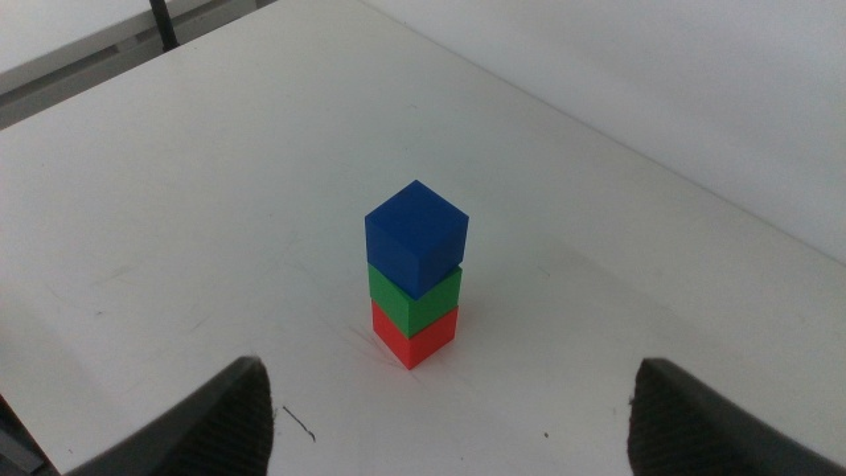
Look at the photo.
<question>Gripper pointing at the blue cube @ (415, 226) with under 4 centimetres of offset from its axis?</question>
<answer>no</answer>
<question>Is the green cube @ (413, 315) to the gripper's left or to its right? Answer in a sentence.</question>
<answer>Aligning the TCP with the green cube @ (413, 315) requires a shift to the left.</answer>
